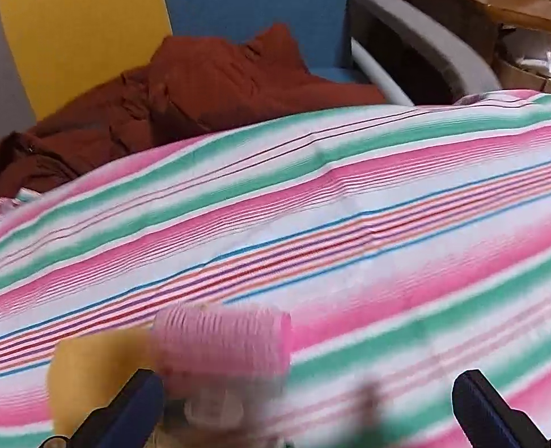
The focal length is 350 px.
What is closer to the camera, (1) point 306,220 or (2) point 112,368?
(2) point 112,368

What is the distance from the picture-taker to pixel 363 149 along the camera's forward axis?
0.801 ft

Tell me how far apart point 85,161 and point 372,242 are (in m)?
0.48

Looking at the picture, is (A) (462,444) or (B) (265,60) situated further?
(B) (265,60)

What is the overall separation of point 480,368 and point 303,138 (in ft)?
0.65

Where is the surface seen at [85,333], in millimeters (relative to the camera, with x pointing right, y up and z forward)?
(-125, -66, 193)

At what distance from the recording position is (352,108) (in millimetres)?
267

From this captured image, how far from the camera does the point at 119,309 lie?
20.1 cm

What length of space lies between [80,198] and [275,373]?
0.23 m

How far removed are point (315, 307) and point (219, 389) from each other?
0.228 ft

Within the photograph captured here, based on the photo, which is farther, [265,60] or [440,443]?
[265,60]

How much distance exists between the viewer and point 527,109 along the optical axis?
0.27 metres

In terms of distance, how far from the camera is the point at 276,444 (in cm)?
14.4

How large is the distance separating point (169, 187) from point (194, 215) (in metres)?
0.04

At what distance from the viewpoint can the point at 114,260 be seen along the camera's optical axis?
225mm

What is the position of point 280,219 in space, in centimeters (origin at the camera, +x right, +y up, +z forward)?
(0.3, 0.3, 22.4)

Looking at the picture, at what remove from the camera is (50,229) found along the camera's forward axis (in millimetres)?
251

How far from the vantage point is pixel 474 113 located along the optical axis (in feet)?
0.85

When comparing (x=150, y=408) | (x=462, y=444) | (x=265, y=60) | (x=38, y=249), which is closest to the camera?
(x=150, y=408)

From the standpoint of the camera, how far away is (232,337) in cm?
15.0

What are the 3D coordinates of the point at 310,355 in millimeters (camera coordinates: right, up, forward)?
(18, -67, 170)

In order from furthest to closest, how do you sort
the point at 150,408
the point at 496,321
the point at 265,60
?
the point at 265,60 > the point at 496,321 > the point at 150,408

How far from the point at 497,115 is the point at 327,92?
0.16 meters
